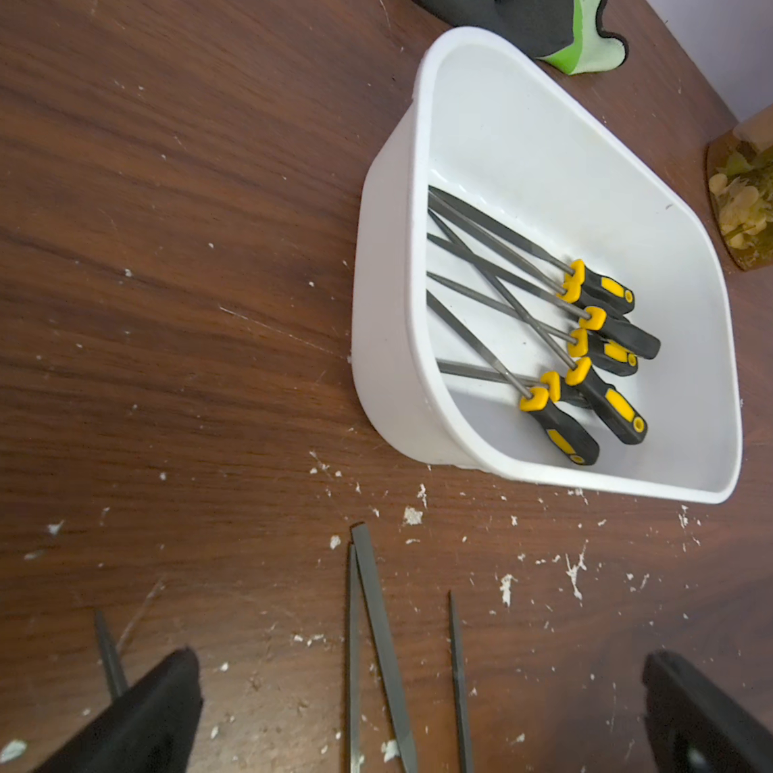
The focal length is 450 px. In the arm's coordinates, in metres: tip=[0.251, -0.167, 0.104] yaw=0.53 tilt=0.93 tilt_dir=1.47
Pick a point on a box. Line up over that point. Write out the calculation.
Box: pixel (399, 355)
Spot straight below the gripper: (265, 602)
Gap right in the image ≈ 0.018 m
Gap up in the image ≈ 0.075 m
Image right, in the arm's axes = (cos(yaw), sin(yaw)) = (cos(0.53), sin(0.53)) = (0.863, 0.506)
Image up, in the arm's axes = (-sin(yaw), cos(yaw)) = (-0.506, 0.863)
Move = gap right × image right + gap up × image up = 0.018 × (0.863, 0.506) + 0.075 × (-0.506, 0.863) = (-0.022, 0.074) m
Target = tip + move = (0.251, -0.167) + (-0.022, 0.074) = (0.229, -0.093) m
Length of the move = √((-0.022)² + 0.074²) = 0.077 m
Lined up already (within 0.02 m)? 0.077 ≥ 0.02, so no
